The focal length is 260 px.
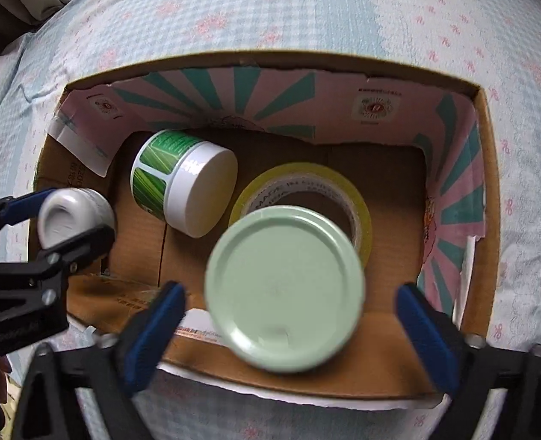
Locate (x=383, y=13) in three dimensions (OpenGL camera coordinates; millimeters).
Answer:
(124, 236, -210)

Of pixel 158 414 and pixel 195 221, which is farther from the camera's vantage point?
pixel 158 414

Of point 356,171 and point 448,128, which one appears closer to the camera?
point 448,128

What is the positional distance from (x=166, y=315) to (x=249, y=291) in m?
0.043

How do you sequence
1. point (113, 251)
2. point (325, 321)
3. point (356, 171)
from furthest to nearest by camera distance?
point (113, 251)
point (356, 171)
point (325, 321)

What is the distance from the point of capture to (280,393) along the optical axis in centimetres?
10.0

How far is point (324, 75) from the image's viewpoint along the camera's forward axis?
0.127 m

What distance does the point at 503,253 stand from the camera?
0.161 metres

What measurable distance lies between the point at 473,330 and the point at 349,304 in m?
0.070

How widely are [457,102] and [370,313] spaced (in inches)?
6.21

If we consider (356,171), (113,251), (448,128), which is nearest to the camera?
(448,128)

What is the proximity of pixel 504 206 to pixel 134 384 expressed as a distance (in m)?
0.279

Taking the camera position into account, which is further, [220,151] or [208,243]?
[208,243]

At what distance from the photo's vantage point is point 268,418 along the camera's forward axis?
0.622 ft

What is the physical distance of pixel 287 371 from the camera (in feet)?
0.357

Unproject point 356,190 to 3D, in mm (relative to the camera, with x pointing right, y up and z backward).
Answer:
(54, 18, -159)

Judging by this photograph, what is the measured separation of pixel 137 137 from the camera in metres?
0.241

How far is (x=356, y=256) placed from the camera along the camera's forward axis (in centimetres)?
11.5

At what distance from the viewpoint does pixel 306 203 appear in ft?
0.625

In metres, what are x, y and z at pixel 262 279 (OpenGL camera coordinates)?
(-0.004, -0.028, -0.123)

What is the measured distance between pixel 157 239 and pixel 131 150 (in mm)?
100

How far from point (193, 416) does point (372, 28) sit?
0.450 meters

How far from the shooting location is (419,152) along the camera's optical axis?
0.607 feet
